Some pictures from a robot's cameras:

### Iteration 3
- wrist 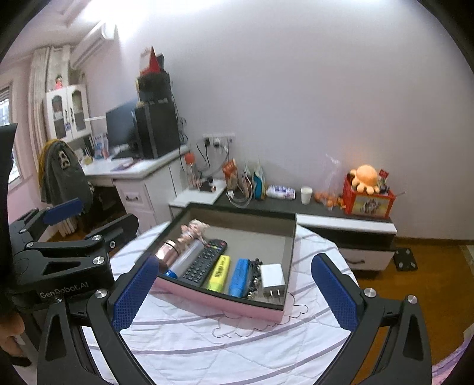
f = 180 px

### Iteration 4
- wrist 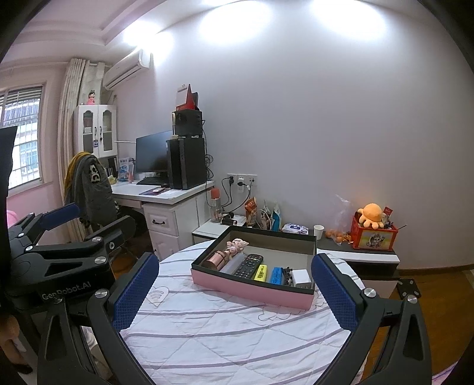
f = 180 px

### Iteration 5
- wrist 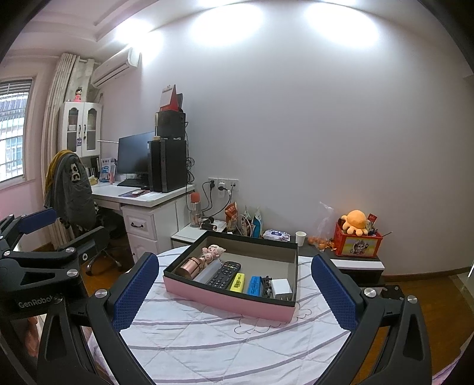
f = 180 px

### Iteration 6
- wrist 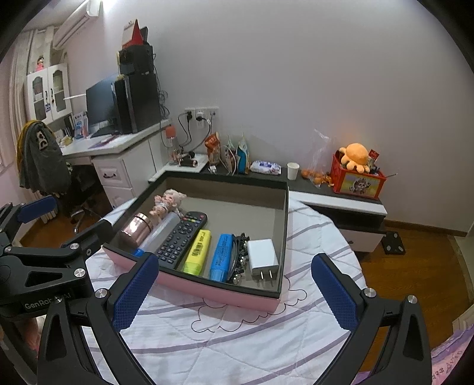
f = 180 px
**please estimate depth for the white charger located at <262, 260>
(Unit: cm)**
24.6 cm

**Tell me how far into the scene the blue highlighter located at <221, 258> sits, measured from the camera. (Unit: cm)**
26.2 cm

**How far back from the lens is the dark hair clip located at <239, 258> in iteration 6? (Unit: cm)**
26.2 cm

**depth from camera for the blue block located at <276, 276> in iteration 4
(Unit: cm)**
40.8 cm

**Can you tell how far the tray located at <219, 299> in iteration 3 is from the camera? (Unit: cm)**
25.3 cm

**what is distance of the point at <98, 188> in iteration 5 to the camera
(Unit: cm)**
140.6 cm

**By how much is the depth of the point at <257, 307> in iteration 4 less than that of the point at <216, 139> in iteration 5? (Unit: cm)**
101.5 cm

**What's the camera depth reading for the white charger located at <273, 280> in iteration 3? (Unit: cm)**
29.3 cm

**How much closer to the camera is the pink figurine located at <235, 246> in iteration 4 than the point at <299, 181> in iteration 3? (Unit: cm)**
68.7 cm

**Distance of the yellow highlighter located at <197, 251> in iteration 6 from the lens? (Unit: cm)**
27.1 cm

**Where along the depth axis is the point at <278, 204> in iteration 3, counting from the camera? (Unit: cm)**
111.1 cm

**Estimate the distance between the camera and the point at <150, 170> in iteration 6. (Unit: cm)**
108.4 cm

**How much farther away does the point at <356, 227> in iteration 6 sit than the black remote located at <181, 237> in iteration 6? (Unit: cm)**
59.3 cm

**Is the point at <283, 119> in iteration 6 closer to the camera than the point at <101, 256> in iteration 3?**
No

